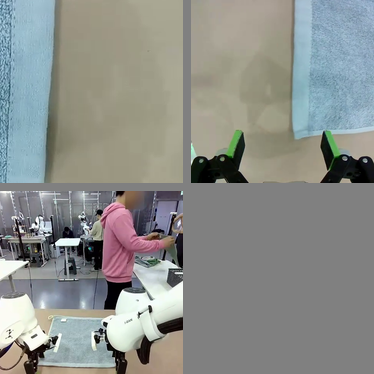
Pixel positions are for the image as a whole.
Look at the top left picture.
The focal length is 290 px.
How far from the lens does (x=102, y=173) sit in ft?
0.45

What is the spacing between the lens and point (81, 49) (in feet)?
0.41

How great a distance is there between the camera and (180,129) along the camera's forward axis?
139 mm

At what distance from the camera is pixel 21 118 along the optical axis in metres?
0.13

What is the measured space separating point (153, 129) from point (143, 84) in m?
0.02

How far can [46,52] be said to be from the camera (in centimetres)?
12.5

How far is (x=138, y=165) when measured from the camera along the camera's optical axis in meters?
0.14

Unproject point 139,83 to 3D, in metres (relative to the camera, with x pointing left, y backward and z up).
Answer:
(-0.022, -0.132, 0.004)

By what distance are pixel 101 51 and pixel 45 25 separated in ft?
0.09

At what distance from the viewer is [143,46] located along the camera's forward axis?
0.13 meters

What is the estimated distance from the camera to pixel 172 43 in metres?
0.13

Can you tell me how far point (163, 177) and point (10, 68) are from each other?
0.09 meters

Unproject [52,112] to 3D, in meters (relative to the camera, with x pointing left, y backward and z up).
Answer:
(0.018, -0.129, -0.009)

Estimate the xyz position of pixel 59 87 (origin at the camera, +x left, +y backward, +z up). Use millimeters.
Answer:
(14, -128, 2)

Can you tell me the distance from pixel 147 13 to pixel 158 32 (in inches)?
0.40

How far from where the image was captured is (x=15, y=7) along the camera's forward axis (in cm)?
11.9
